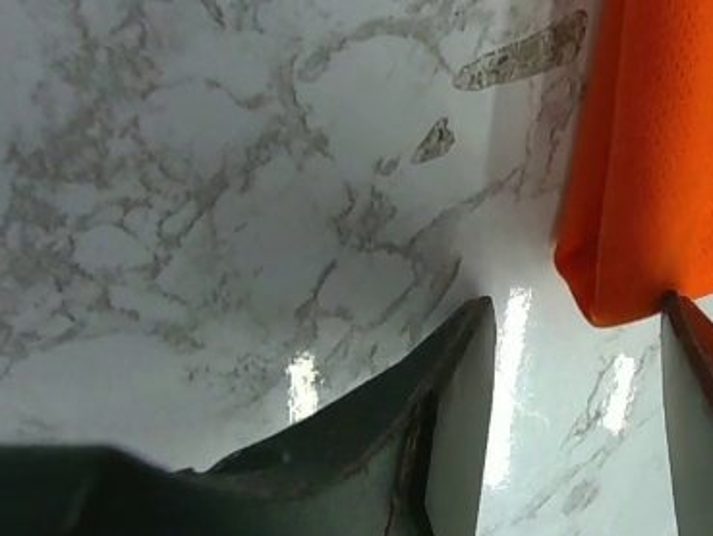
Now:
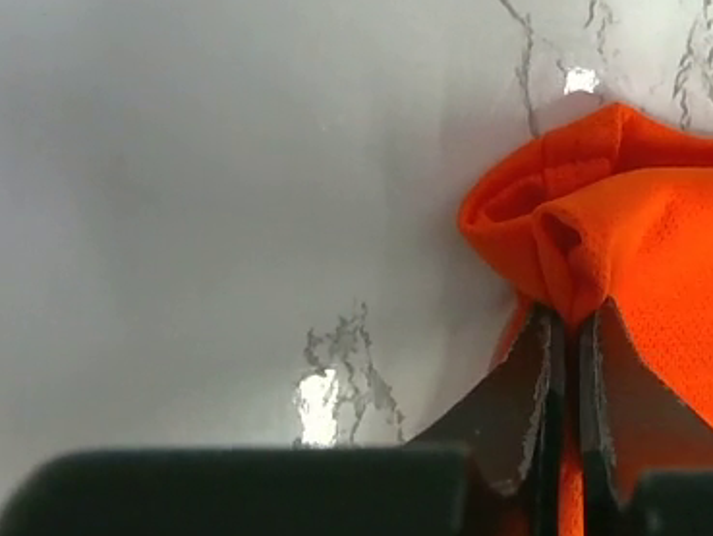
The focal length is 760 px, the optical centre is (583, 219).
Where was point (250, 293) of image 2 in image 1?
out of view
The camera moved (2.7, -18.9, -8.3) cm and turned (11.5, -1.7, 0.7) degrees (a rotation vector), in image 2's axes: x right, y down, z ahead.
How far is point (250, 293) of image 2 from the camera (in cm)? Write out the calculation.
Same point in image 1: out of view, so can't triangulate
Estimated depth ≈ 12.5 cm
